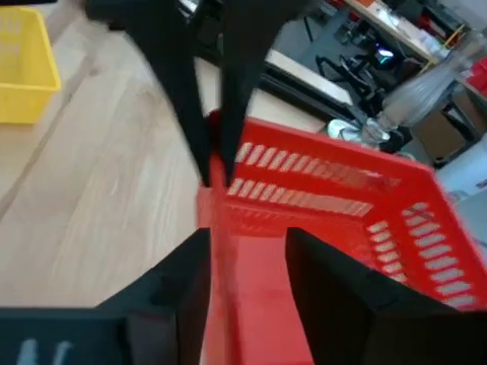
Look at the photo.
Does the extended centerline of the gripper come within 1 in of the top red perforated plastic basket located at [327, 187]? No
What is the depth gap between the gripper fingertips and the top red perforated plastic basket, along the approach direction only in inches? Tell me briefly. 4.5 in ahead.
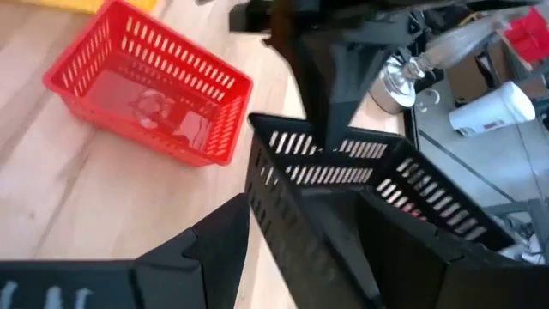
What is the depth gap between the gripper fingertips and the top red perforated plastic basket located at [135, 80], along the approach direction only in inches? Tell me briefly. 8.1 in ahead.
